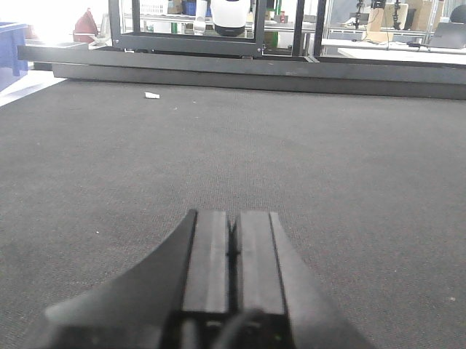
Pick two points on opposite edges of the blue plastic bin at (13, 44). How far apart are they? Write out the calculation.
True span ≈ 14.8 cm
Edges: (13, 23), (13, 82)
Span in pixels = 82 − 23 = 59 px
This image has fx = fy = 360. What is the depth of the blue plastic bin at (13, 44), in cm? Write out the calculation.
Distance from the camera = focal length × true span ÷ span in pixels = 360 × 14.8 ÷ 59 = 90.3 cm
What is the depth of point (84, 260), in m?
0.307
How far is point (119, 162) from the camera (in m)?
0.494
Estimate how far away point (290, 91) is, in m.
0.938
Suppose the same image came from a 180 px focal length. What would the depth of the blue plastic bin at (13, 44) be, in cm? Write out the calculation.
Distance from the camera = focal length × true span ÷ span in pixels = 180 × 14.8 ÷ 59 = 45.2 cm
